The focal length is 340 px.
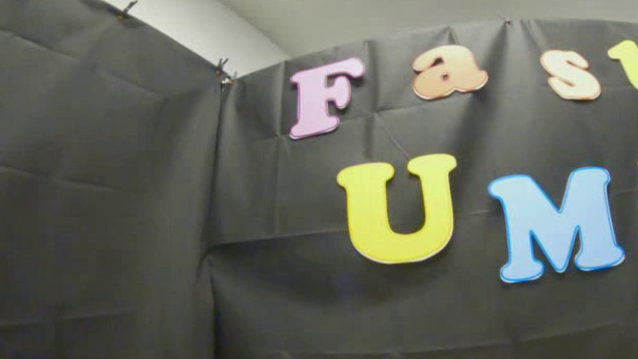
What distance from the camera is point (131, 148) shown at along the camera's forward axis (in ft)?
3.173

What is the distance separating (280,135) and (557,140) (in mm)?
894

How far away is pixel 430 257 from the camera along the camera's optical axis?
793mm

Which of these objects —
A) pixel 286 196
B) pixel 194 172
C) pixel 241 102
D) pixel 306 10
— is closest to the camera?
pixel 286 196

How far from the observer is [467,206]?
0.791m

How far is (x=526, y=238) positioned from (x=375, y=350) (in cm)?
52.6

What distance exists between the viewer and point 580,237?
2.002 feet

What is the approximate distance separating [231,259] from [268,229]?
179 millimetres

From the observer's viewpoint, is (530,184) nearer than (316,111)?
Yes

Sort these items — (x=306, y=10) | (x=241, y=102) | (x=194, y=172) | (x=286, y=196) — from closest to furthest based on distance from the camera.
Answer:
1. (x=286, y=196)
2. (x=194, y=172)
3. (x=241, y=102)
4. (x=306, y=10)

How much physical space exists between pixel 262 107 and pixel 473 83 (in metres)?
0.777

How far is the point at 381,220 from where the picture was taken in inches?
34.71

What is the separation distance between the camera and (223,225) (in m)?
1.118

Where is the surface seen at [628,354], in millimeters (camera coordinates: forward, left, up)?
(413, -734, -445)

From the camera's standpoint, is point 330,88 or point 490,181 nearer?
point 490,181

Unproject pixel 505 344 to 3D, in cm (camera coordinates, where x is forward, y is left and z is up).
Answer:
(61.5, -45.0, -45.0)

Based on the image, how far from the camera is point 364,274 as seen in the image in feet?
2.808

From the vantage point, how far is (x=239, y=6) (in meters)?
2.622

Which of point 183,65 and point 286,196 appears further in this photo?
point 183,65

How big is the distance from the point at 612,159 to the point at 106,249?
142.3 cm

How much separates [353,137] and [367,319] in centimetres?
61.9

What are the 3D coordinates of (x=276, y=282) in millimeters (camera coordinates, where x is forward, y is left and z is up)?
(953, 136, -349)

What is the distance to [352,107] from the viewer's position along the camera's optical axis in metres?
1.080
